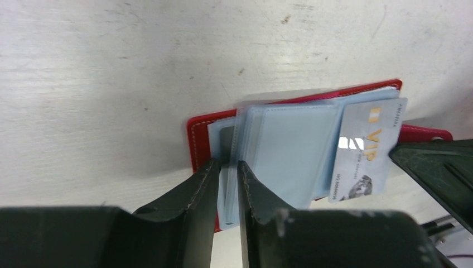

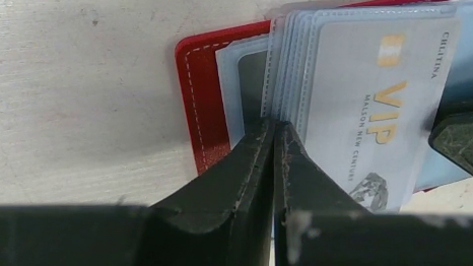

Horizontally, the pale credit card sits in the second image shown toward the right.
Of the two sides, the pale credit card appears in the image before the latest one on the right.
